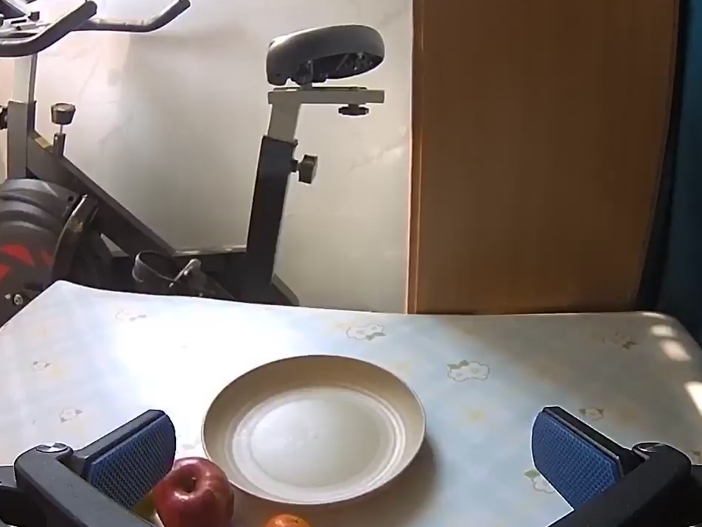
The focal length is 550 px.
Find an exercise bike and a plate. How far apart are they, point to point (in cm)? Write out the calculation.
Exercise bike: at (48, 225), depth ≈ 105.1 cm
Plate: at (314, 429), depth ≈ 48.8 cm
Difference in the image plane ≈ 67.4 cm
Depth difference = 105.1 − 48.8 = 56.3 cm
Total distance = √(difference in the image plane² + depth difference²) = √(67.4² + 56.3²) = 87.8 cm
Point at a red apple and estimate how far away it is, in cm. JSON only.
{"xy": [192, 498], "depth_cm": 35.4}
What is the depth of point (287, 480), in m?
0.43
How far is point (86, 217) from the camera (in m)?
1.03
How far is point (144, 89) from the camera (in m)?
1.21
